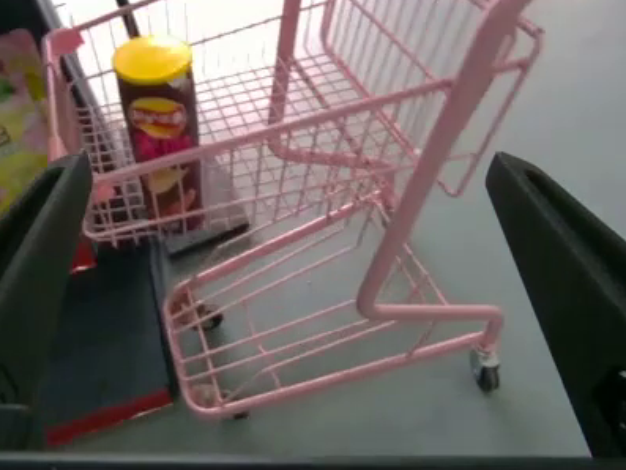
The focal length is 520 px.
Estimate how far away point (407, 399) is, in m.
1.018
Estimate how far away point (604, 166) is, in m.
1.373
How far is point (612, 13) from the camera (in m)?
1.789
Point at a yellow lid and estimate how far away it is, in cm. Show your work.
Pixel: (152, 59)
Opposite edges: (114, 60), (191, 60)
Size in the image = 191 - 114 = 77 px
Real size ≈ 6.7 cm
Distance = focal length · real size / size in the image = 520 · 6.7 / 77 = 45.2 cm
